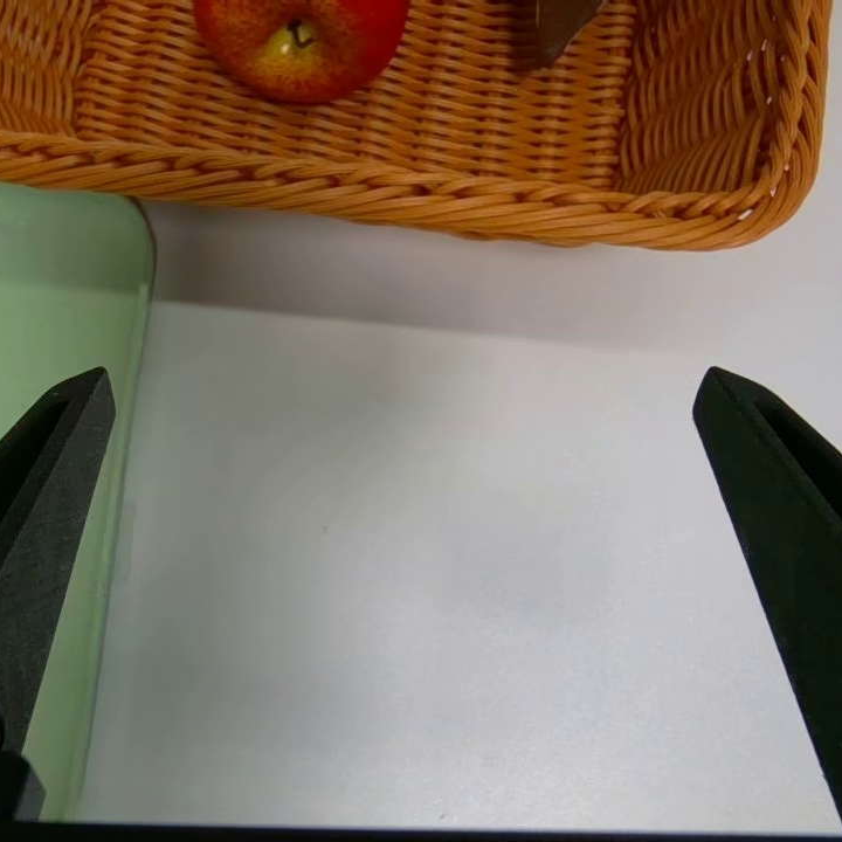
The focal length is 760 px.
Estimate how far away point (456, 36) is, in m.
0.313
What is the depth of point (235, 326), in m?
0.309
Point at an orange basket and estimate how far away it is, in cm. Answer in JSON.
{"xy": [643, 144], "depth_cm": 29.2}
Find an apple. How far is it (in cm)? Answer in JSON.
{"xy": [301, 48], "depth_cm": 26.7}
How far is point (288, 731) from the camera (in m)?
0.282
